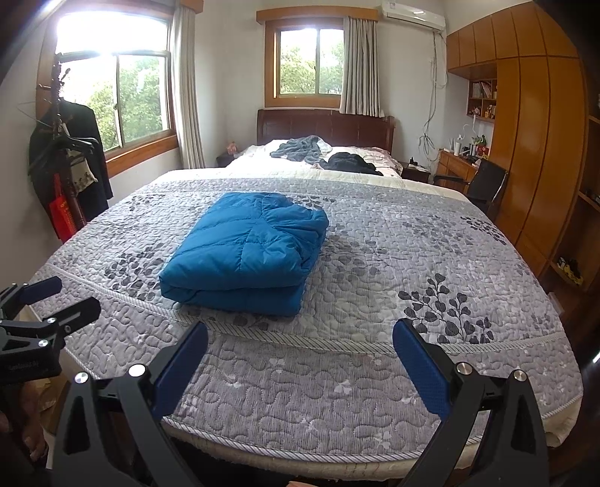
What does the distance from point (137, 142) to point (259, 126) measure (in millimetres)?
1728

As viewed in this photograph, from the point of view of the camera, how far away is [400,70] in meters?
2.043

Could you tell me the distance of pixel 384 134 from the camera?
252.2cm

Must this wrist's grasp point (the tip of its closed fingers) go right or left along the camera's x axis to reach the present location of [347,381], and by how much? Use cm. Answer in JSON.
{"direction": "right", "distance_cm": 5.6}

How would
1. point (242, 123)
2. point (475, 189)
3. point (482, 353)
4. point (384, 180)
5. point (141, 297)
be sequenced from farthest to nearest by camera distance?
point (242, 123)
point (475, 189)
point (384, 180)
point (141, 297)
point (482, 353)

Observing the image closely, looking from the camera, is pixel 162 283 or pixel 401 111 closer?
pixel 162 283

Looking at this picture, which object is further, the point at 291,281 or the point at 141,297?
the point at 141,297

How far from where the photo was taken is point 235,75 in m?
2.406

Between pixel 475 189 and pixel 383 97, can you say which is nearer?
pixel 475 189

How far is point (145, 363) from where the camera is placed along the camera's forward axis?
0.798 ft

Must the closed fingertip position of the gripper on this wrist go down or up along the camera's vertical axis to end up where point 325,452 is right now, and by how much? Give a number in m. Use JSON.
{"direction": "down", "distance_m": 0.170}

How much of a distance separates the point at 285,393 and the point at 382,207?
57.2 cm

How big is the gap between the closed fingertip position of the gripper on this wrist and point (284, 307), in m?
0.184

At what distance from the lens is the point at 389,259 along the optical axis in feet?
1.431

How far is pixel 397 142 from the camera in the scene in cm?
262.9

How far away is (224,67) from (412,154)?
2.951m

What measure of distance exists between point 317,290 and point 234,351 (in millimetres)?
164

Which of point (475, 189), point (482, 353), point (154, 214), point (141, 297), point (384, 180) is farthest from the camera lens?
point (475, 189)

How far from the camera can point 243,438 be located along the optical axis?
0.184 metres

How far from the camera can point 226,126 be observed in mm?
2873

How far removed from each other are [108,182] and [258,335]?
148.6cm

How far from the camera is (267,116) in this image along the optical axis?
8.817ft

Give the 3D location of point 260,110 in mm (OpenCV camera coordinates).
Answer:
(-550, -1986, 2655)

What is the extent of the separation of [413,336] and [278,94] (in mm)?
3409

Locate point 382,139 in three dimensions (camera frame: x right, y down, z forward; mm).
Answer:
(1057, -1501, 2565)

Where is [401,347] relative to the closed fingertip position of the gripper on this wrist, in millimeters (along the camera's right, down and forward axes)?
(50, 10, -27)

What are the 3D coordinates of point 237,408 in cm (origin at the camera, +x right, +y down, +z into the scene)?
(-7.2, 17.4, 21.4)
